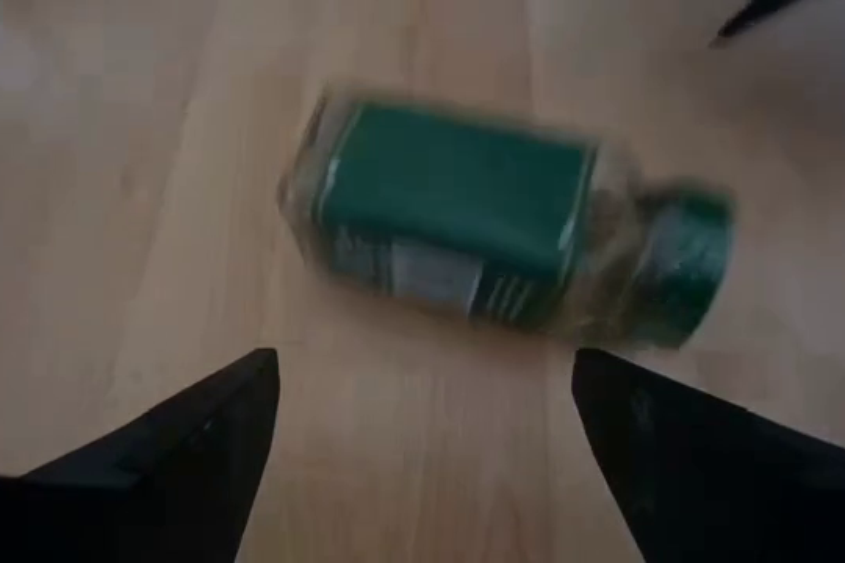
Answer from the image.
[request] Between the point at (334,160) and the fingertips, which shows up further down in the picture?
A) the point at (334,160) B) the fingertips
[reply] B
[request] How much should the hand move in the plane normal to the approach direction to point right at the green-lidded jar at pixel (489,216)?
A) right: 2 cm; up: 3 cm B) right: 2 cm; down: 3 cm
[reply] A
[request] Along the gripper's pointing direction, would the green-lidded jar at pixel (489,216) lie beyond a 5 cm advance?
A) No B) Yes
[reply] A
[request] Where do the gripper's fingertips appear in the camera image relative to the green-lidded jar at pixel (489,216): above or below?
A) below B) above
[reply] A
